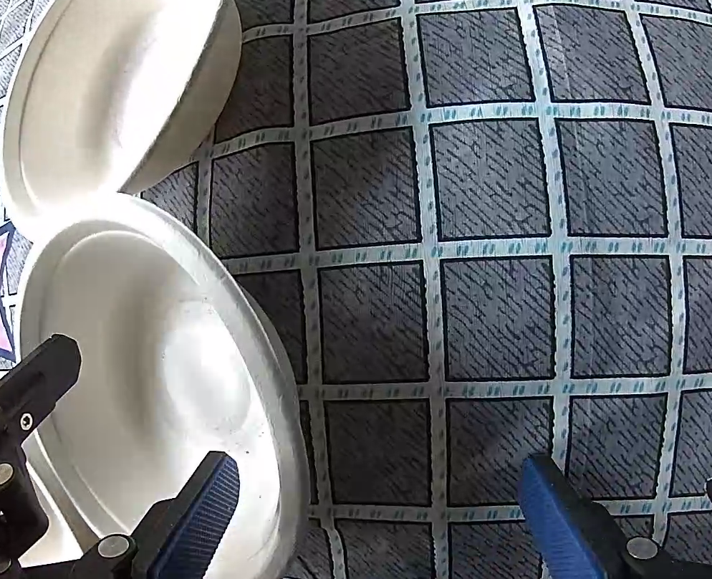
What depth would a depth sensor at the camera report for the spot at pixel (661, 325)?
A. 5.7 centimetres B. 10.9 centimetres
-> B
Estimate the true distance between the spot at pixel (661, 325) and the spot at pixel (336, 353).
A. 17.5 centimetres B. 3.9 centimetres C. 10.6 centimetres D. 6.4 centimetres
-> C
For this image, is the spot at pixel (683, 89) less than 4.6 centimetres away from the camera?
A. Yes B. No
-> B
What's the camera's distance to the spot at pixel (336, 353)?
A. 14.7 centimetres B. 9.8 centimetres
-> A
